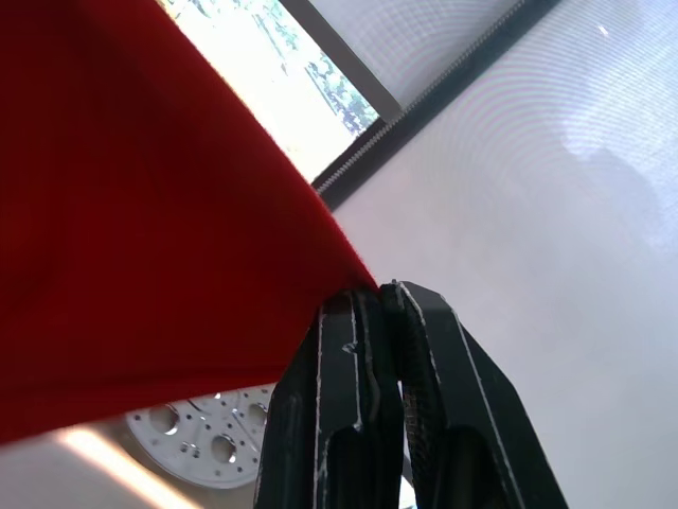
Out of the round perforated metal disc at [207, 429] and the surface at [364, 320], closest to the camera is the surface at [364, 320].
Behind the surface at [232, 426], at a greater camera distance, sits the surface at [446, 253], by ten inches.
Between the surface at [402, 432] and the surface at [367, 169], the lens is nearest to the surface at [402, 432].
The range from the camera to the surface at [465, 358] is three inches.
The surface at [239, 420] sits sixteen inches from the camera.
